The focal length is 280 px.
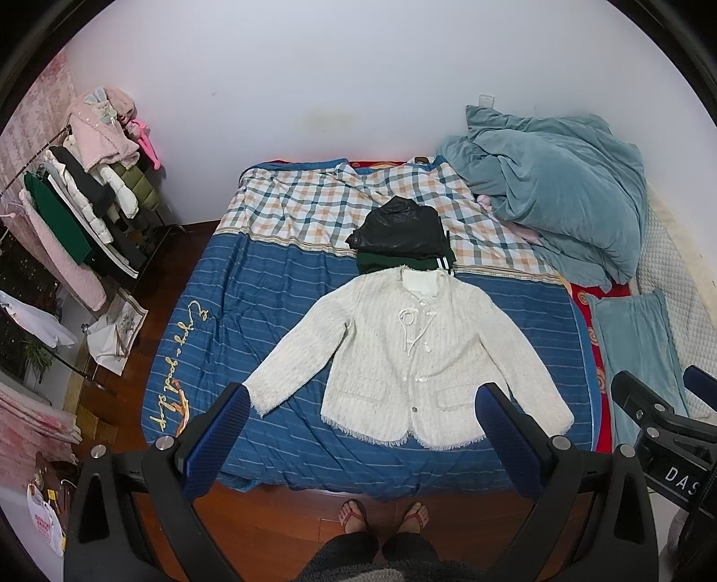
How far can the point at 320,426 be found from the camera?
62.4 centimetres

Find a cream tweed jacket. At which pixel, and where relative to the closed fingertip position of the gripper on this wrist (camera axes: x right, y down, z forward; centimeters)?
(403,358), offset (11.8, 11.3, 59.4)

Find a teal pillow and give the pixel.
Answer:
[641, 358]

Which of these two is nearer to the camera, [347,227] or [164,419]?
[164,419]

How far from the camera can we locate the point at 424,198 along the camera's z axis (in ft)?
3.459

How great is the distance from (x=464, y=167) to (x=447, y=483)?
1145 mm

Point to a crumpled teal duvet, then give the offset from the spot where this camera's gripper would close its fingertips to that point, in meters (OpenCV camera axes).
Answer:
(551, 188), offset (0.653, -0.428, 0.574)

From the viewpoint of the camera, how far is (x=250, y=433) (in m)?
0.612

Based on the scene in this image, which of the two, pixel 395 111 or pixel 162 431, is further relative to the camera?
pixel 395 111

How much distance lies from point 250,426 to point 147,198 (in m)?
1.425

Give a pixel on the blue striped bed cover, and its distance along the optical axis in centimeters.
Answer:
(251, 287), 87.5 centimeters

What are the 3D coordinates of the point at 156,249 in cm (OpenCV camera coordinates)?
(-148.7, -40.1, 157.2)

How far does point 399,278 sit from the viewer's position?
85.0cm

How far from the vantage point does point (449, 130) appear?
1105 millimetres

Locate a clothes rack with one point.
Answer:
(90,197)

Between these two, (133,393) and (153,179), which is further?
(153,179)

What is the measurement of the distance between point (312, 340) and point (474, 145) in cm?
107.7

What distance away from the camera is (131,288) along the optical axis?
4.541 ft

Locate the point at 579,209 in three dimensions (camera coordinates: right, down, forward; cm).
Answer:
(74.6, -32.1, 67.0)

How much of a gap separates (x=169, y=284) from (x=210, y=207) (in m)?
0.597

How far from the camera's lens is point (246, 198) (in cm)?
111.6

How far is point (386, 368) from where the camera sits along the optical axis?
709mm
